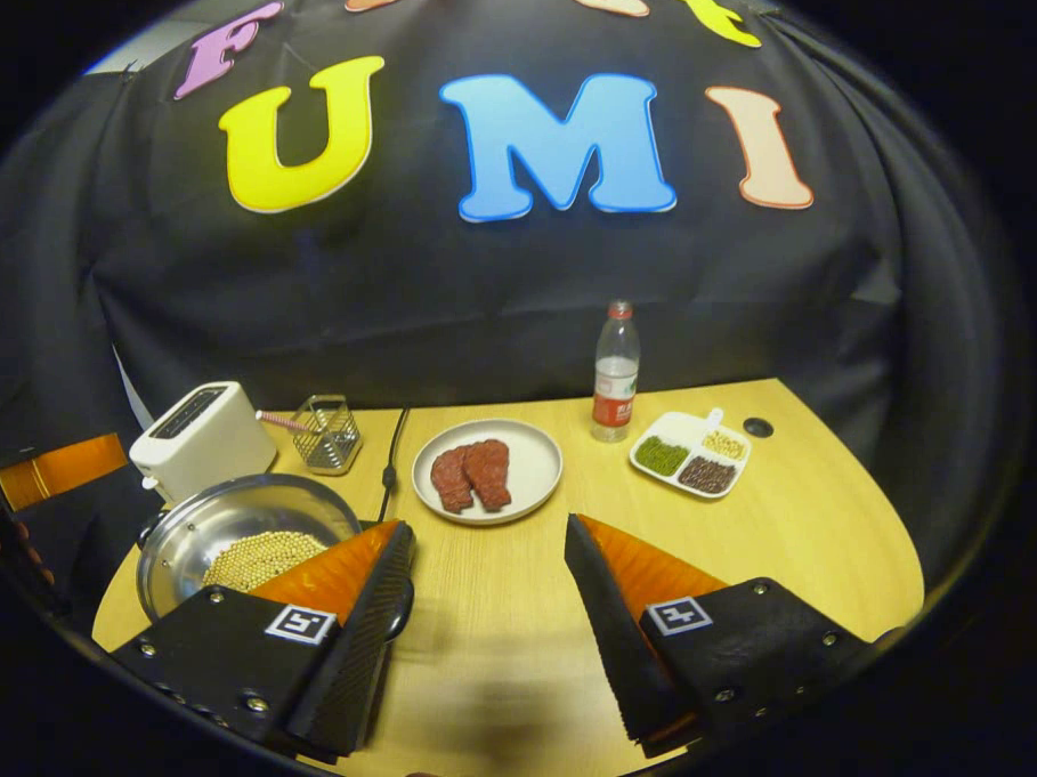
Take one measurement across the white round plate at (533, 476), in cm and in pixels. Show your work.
Real span ≈ 21.0 cm
Edge pixels: (414, 484), (562, 459)
Span in pixels = sqrt((562 - 414)^2 + (484 - 459)^2) = 150 px
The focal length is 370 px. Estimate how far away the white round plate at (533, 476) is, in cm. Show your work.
Depth = focal length * real span / span in pixels = 370 * 21.0 / 150 = 51.8 cm
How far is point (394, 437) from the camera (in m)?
0.591
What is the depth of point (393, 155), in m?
0.467
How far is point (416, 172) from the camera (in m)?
0.483
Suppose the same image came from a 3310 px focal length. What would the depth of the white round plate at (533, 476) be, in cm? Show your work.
Depth = focal length * real span / span in pixels = 3310 * 21.0 / 150 = 463.4 cm
